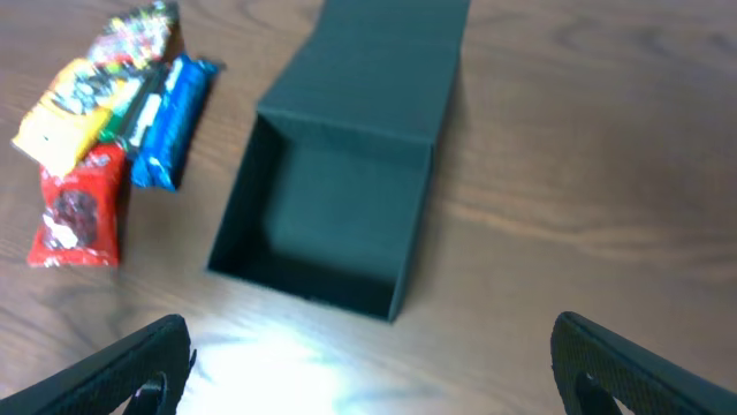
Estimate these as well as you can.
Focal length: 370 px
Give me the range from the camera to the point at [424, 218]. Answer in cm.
43.3
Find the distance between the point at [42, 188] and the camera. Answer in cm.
52.9
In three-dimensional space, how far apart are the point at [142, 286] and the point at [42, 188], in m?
0.228
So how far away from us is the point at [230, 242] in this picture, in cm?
41.3
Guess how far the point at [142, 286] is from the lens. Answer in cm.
47.0
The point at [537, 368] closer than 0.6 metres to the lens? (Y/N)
Y
